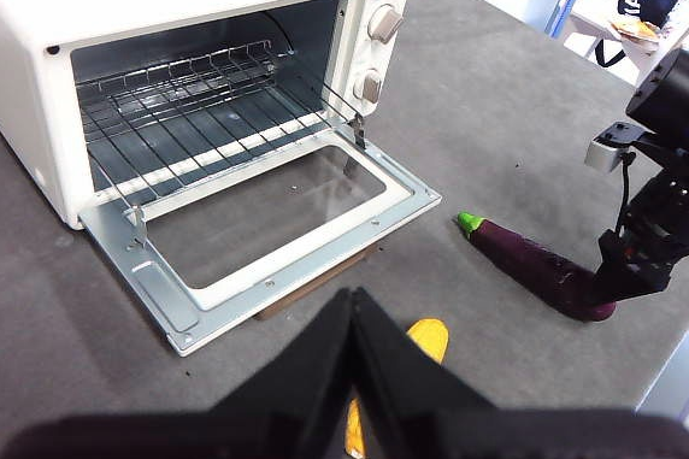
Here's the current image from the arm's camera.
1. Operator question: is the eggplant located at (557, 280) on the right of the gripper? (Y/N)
Y.
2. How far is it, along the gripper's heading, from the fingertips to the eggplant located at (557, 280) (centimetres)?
35.4 centimetres.
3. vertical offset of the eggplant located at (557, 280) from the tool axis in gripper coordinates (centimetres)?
Down: 18.6 centimetres.
